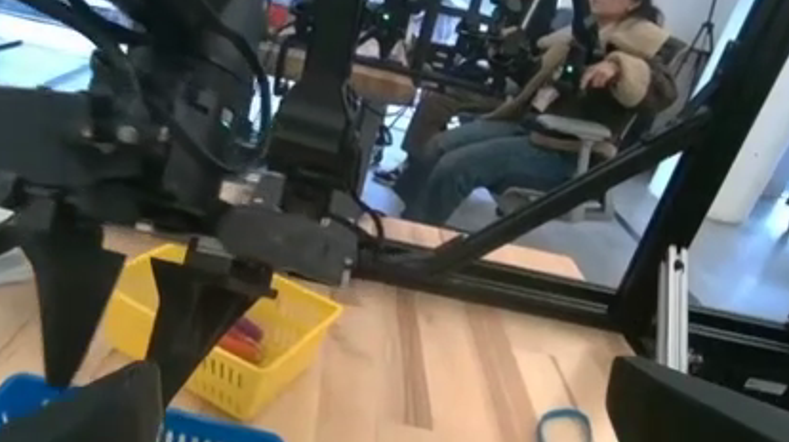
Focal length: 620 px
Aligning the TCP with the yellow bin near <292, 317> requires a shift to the left.
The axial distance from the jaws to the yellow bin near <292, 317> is 0.353 metres.
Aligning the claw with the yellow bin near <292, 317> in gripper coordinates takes 0.047 metres to the left and 0.140 metres down.
